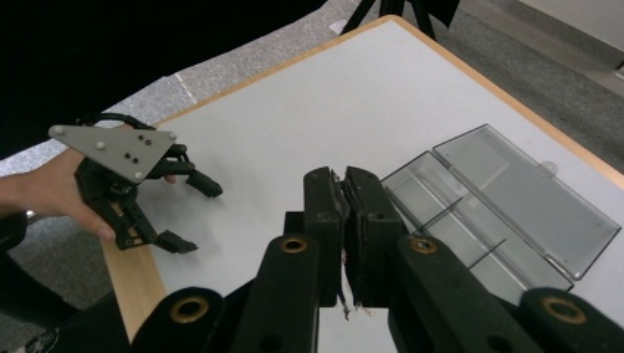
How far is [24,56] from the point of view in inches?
36.14

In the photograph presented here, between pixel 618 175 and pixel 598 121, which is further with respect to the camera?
pixel 598 121

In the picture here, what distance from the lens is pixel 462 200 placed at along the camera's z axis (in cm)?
37.6

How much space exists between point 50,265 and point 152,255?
1.064 meters

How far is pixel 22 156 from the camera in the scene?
1297mm

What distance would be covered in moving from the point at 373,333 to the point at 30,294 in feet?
1.639

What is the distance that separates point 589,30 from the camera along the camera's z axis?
1337 mm

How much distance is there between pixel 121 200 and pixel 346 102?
0.317 meters

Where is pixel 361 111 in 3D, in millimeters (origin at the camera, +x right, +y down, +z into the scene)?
(72, -94, 462)

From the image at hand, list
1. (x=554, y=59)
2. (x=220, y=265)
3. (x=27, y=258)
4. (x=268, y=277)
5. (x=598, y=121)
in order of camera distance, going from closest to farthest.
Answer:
(x=268, y=277), (x=220, y=265), (x=27, y=258), (x=598, y=121), (x=554, y=59)

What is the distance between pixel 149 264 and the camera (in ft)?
1.211

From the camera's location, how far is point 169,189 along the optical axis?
1.344 ft

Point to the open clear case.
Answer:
(499, 199)

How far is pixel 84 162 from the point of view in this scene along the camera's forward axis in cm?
27.8

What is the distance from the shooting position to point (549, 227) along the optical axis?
0.357 metres

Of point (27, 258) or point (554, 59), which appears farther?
point (554, 59)

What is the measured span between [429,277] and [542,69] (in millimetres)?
1716

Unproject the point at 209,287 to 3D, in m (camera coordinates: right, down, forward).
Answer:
(-0.110, 0.121, 0.345)
